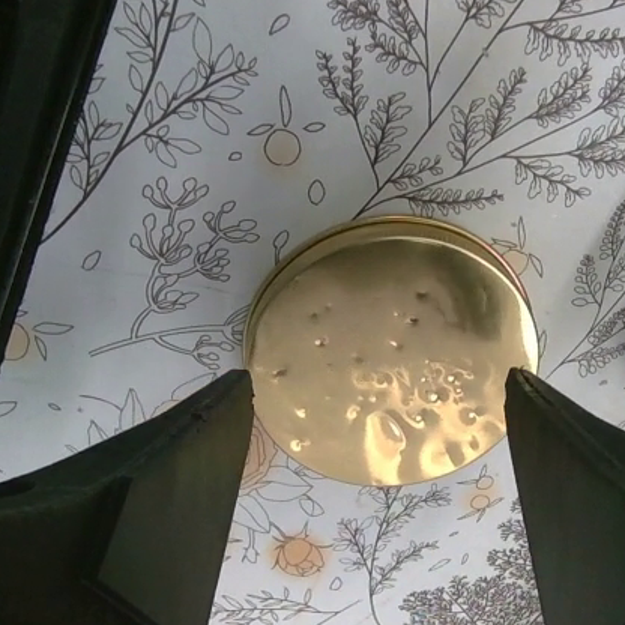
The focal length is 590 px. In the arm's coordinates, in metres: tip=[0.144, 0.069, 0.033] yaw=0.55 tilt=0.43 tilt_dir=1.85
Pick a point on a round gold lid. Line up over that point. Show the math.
Round gold lid: at (392, 352)
Going straight down, the gripper lands at: (372, 352)
Gap right in the picture ≈ 0.005 m
Gap up in the picture ≈ -0.001 m
Picture right, in the arm's axes = (cos(yaw), sin(yaw)) = (cos(0.55), sin(0.55)) = (0.853, 0.523)
Picture up, in the arm's axes = (-sin(yaw), cos(yaw)) = (-0.523, 0.853)
Move = gap right · picture right + gap up · picture up = 0.005 · (0.853, 0.523) + (-0.001) · (-0.523, 0.853) = (0.005, 0.002) m
Target = tip + move = (0.144, 0.069) + (0.005, 0.002) = (0.149, 0.071) m
Length of the move = √(0.005² + 0.002²) = 0.005 m
Lined up before moving (within 0.02 m)? 0.005 < 0.02, so yes
